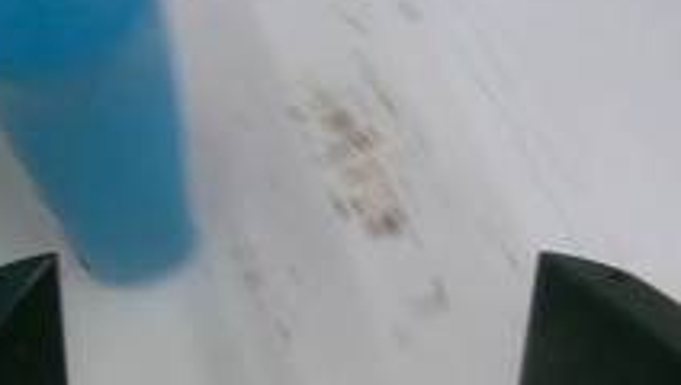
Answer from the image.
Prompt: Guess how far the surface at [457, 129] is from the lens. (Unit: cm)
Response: 28.5 centimeters or so.

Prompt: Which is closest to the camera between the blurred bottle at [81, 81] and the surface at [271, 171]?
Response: That would be the blurred bottle at [81, 81].

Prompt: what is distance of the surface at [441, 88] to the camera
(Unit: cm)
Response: About 29.2 centimeters from the camera.

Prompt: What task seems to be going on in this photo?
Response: The open jaws seem to be moving over a marked white surface near a blue object, but the exact task isn't clear.

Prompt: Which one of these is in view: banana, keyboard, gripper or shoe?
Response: Gripper

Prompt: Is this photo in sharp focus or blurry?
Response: The photo is blurry.

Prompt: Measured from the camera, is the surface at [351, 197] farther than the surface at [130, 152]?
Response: yes

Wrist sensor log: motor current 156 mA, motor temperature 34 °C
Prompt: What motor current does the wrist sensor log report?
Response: The motor current is 156 mA.

